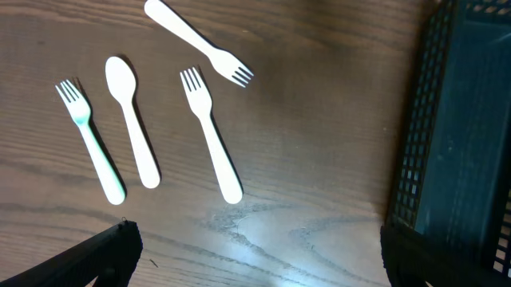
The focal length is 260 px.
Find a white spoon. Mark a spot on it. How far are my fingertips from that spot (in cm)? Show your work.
Where the fingertips would meet: pixel (254, 235), depth ≈ 9.5 cm
White spoon: pixel (121, 80), depth ≈ 31.0 cm
Forward = object depth − fingertip depth = 31.0 − 9.5 = 21.5 cm
Right of the fingertips ≈ -16.2 cm
Down from the fingertips ≈ -11.0 cm
Total distance = √(forward² + right² + down²) = √(21.5² + (-16.2)² + (-11.0)²) = 29.1 cm
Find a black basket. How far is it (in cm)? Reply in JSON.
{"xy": [449, 207], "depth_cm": 27.7}
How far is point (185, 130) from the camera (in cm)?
30.7
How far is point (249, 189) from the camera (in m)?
0.301
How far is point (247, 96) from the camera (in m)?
0.301
